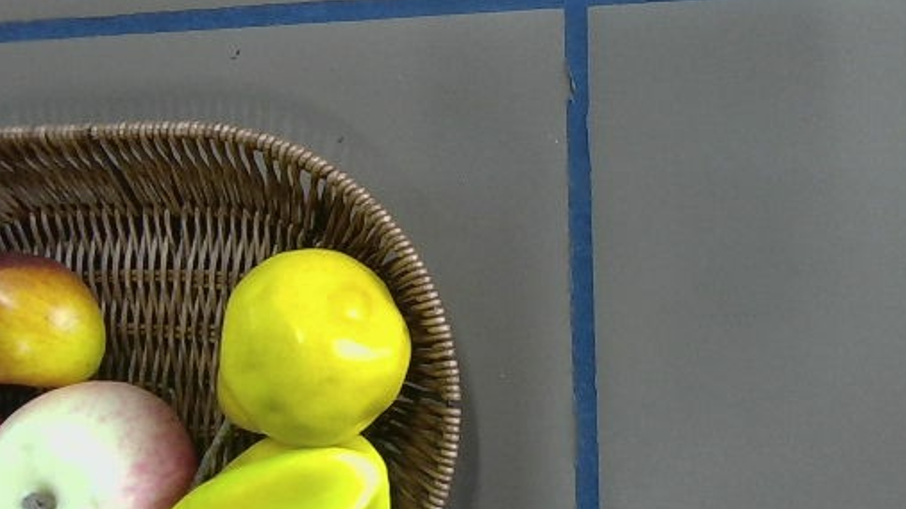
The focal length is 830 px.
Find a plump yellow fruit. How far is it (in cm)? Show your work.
Pixel: (313, 334)
Opposite edges: (314, 249), (314, 445)
Size in pixels = 445 - 249 = 196 px
Real size ≈ 7.5 cm
Distance from the camera = focal length × real size / size in pixels = 830 × 7.5 / 196 = 31.8 cm
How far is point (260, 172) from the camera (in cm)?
35.4
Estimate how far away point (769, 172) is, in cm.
35.5
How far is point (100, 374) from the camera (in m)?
0.383
